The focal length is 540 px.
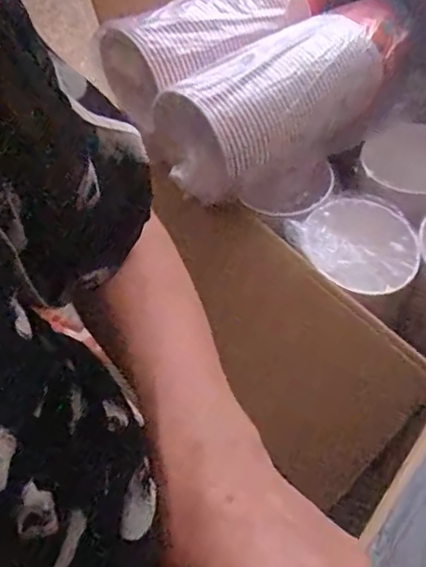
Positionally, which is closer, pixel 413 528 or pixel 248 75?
pixel 413 528

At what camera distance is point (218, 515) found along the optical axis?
0.762 feet

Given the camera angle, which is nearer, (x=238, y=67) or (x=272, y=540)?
(x=272, y=540)

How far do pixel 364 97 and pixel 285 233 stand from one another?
0.246m

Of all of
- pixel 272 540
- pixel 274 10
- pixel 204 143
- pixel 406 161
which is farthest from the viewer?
pixel 406 161

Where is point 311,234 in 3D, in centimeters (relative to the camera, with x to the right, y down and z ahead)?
(13.7, -6.9, 74.0)

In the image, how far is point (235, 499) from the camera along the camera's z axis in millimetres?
237

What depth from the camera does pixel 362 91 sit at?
76.7 cm

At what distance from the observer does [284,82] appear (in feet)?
2.306

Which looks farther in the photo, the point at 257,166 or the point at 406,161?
the point at 406,161

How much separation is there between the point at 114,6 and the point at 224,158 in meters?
0.357

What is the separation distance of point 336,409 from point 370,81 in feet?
1.517

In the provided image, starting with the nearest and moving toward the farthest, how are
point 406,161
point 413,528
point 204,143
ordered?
point 413,528, point 204,143, point 406,161

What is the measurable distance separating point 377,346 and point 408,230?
192 millimetres

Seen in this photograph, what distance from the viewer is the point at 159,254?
0.360 meters

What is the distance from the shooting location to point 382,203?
30.59 inches

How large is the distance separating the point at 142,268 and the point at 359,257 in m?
0.466

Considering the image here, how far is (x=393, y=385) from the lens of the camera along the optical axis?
0.656 metres

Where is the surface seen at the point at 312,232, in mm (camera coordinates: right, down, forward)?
(140, -71, 743)

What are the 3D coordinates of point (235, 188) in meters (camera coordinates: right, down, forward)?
(0.030, -0.125, 0.700)

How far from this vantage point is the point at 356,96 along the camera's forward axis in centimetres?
77.5

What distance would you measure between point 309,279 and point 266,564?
20.69 inches

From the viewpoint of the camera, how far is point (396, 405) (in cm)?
65.1
